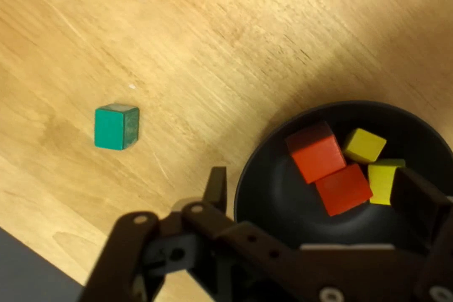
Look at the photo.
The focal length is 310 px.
If the robot must leave behind whichever item appears nearer the top of the photo, which of the bright red block located at (344,190) or the small yellow block located at (365,144) does it take?
the bright red block
Say someone nudges the bright red block located at (344,190) straight away from the middle of the picture. Would it slide left or right?
right
Horizontally in the camera view, the space between the green block located at (116,115) and the bright red block located at (344,190) lies on which side of the green block located at (116,115), left or right?
right
To set a cup down as far from the green block located at (116,115) as possible, which side of the image should it go on, right or left?
right
Which of the bright red block located at (344,190) or the small yellow block located at (365,144) survives longer if the picture is cropped upward from its bottom?
the small yellow block
